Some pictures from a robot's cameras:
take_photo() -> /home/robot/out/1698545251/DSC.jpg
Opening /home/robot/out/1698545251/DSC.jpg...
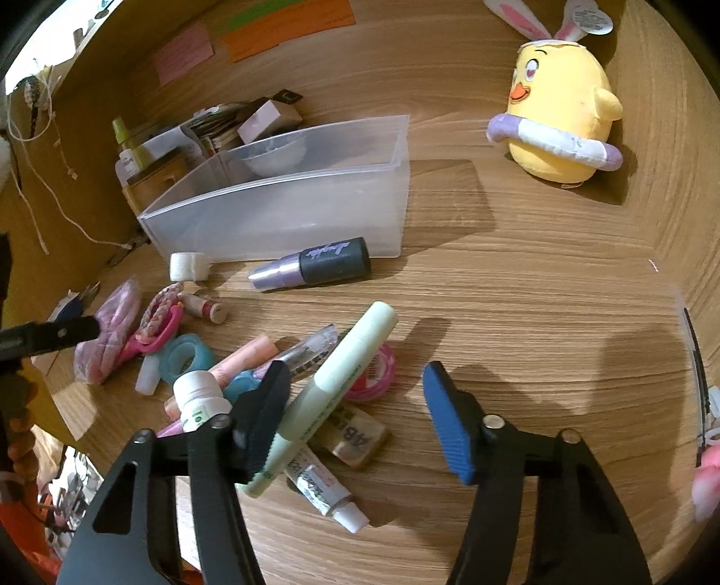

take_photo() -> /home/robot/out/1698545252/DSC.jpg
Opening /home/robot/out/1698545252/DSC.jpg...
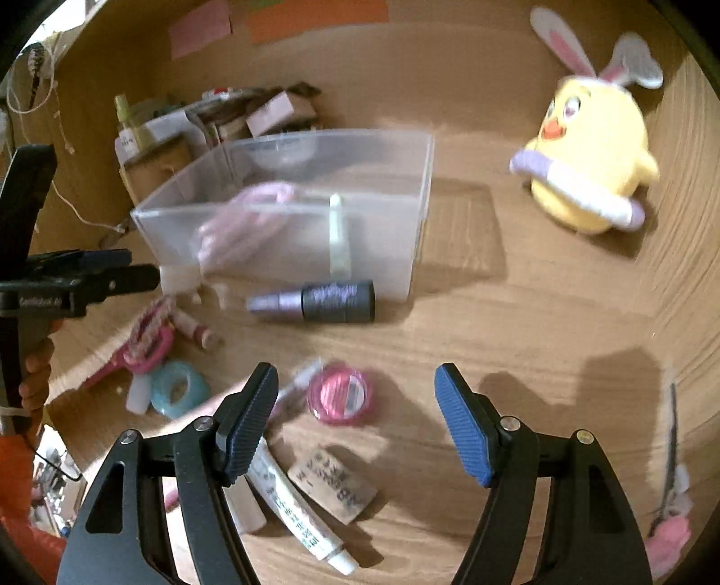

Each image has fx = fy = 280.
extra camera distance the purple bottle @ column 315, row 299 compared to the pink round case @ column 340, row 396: 29 mm
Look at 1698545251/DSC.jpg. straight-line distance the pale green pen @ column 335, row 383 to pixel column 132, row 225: 560 mm
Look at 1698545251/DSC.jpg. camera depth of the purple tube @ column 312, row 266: 180 mm
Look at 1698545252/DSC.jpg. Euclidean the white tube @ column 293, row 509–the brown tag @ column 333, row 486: 23 mm
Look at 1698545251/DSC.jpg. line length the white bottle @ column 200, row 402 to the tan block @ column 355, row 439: 73 mm
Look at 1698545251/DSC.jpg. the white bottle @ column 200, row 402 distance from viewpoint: 108 mm
